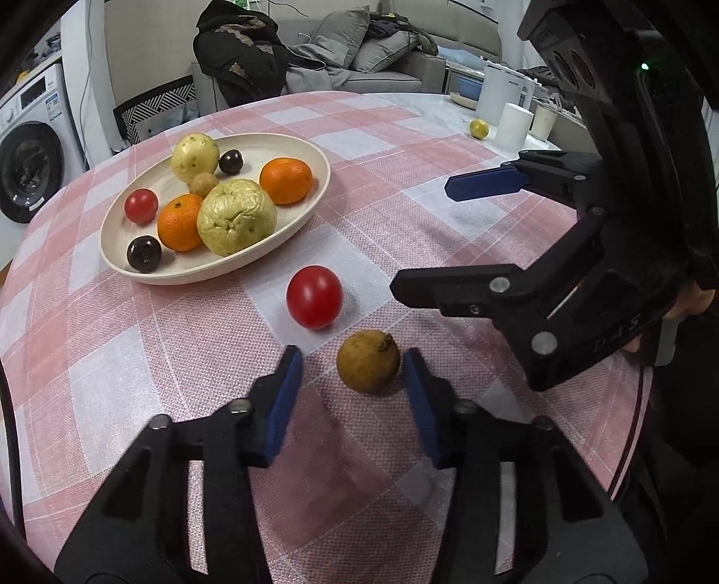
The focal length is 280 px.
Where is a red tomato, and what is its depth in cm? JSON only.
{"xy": [315, 289], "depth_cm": 12.6}
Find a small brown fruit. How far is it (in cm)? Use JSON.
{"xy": [368, 360], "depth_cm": 10.7}
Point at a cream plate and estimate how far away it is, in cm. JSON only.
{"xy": [116, 246], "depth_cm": 15.3}
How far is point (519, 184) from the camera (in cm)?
15.1
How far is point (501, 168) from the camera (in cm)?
15.3
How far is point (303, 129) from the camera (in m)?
0.321
